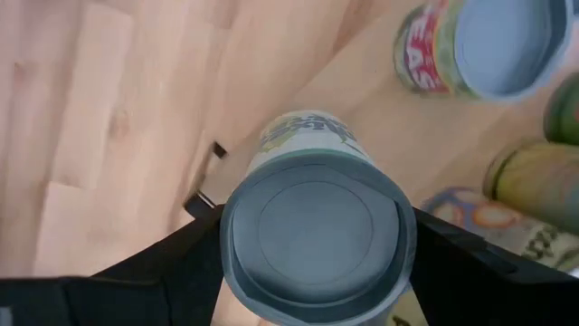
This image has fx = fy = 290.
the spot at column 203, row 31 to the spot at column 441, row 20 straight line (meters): 0.23
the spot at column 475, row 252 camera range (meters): 0.07
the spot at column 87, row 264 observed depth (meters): 0.34
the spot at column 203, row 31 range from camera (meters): 0.30
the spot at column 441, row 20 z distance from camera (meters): 0.15
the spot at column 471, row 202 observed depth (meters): 0.20
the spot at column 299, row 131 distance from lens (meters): 0.11
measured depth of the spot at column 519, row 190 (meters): 0.20
